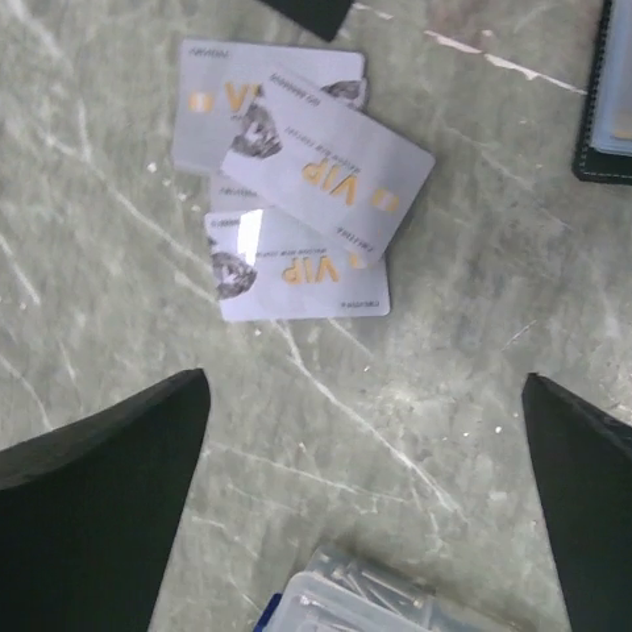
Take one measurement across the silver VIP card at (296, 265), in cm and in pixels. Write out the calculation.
Actual size ≈ 4.6 cm
Edges: (295, 220), (299, 317)
Size in pixels = √((299 - 295)² + (317 - 220)²) = 97 px
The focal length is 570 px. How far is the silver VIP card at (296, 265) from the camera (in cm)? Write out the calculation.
Distance from the camera = focal length · actual size / size in pixels = 570 · 4.6 / 97 = 27.0 cm
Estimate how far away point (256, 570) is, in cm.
31.3
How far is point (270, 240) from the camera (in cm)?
26.7
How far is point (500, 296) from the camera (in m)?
0.256
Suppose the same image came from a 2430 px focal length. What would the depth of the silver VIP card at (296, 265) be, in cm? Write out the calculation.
Distance from the camera = focal length · actual size / size in pixels = 2430 · 4.6 / 97 = 115.2 cm
